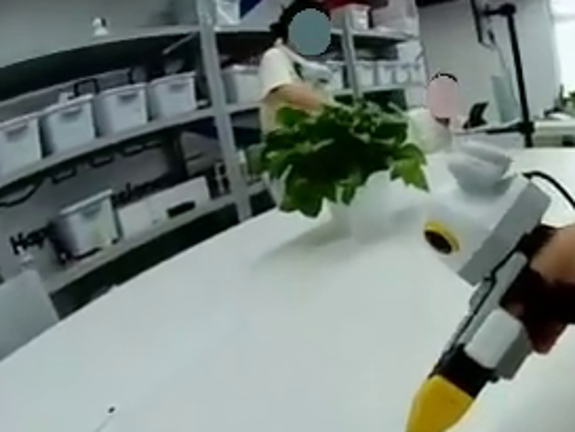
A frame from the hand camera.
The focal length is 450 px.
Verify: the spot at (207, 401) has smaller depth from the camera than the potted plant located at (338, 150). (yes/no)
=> Yes.
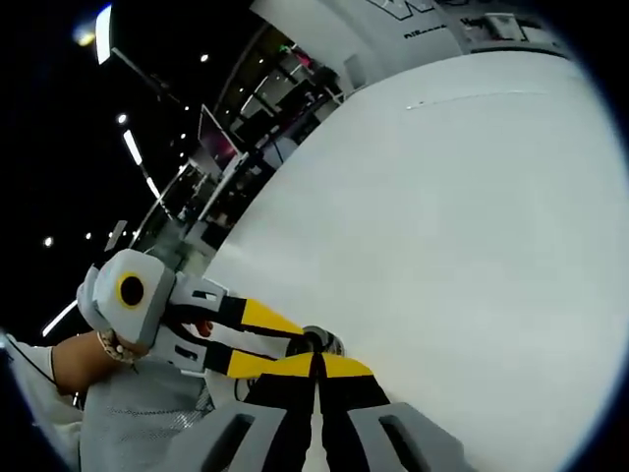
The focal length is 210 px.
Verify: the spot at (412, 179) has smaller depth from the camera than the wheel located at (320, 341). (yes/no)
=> No.
